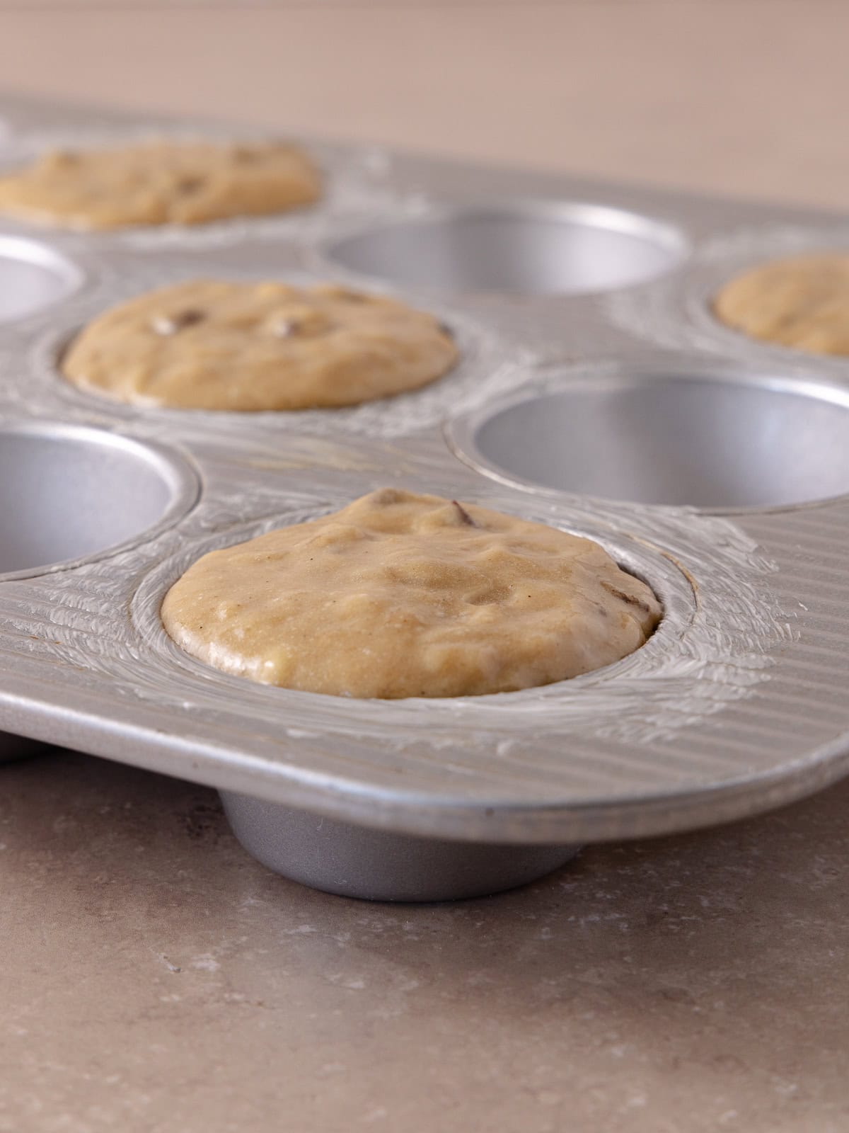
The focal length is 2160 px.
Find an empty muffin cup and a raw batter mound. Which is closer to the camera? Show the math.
Empty muffin cup: at (516, 251), depth ~ 45.7 cm
Raw batter mound: at (410, 604), depth ~ 25.7 cm
Comparison: 25.7 < 45.7
Closer to the camera: raw batter mound
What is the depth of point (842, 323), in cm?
36.2
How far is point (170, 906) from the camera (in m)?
0.267
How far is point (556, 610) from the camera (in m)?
0.257
